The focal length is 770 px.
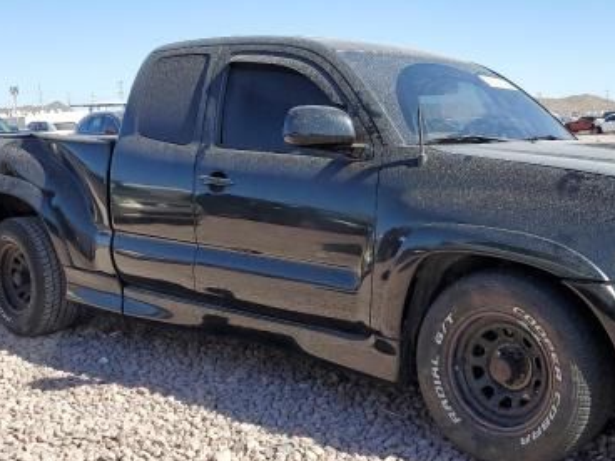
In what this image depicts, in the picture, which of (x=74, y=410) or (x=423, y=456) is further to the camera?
(x=74, y=410)

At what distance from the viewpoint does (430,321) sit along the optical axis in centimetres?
321

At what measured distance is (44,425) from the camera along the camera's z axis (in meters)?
3.72

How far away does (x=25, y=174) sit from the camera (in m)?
5.12

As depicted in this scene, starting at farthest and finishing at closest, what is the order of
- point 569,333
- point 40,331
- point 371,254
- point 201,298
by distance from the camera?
point 40,331
point 201,298
point 371,254
point 569,333

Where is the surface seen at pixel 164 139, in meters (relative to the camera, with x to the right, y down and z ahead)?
(-0.78, -0.50, 4.43)

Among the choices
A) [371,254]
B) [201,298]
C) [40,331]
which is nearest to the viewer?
[371,254]

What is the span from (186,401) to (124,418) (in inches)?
12.5

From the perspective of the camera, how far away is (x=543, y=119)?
4.34 meters

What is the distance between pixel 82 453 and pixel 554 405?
201cm

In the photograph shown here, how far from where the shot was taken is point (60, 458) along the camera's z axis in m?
3.35

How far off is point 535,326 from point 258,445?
1336 mm

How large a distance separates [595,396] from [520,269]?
0.58 meters

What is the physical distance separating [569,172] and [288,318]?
1.55 m

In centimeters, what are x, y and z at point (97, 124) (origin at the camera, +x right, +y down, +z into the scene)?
(-357, -181, 1385)

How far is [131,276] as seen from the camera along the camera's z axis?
15.0 feet

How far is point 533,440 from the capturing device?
2.92 metres

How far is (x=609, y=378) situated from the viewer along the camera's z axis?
282 centimetres

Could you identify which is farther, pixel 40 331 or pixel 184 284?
pixel 40 331

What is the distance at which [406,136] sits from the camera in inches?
137

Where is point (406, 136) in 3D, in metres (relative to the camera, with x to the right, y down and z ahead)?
(0.45, -0.43, 3.47)

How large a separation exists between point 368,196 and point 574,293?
39.3 inches

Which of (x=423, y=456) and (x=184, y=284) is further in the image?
(x=184, y=284)
